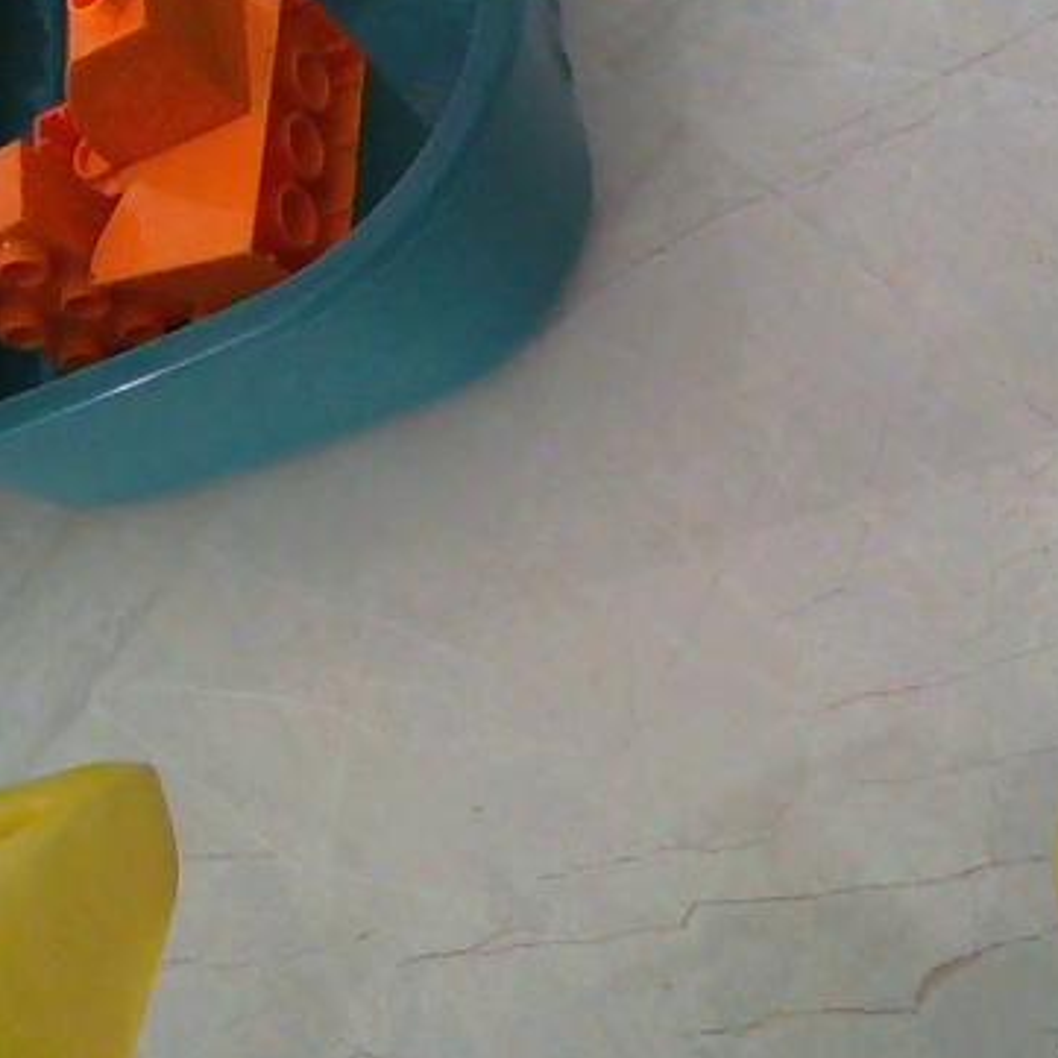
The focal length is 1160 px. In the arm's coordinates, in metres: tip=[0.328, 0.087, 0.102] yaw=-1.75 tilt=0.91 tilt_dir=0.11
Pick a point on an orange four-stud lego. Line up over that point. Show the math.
Orange four-stud lego: at (191, 168)
Where the gripper would land: (824, 840)
Gap right in the picture ≈ -0.103 m
Gap up in the picture ≈ 0.120 m
Picture right, in the arm's axes = (cos(yaw), sin(yaw)) = (cos(-1.75), sin(-1.75)) = (-0.178, -0.984)
Picture up, in the arm's axes = (-sin(yaw), cos(yaw)) = (0.984, -0.178)
Move = gap right · picture right + gap up · picture up = -0.103 · (-0.178, -0.984) + 0.120 · (0.984, -0.178) = (0.136, 0.080) m
New position = tip + move = (0.328, 0.087) + (0.136, 0.080) = (0.464, 0.167) m
Length of the move = √(0.136² + 0.080²) = 0.158 m
Lined up to begin with (within 0.02 m)? 0.158 ≥ 0.02, so no
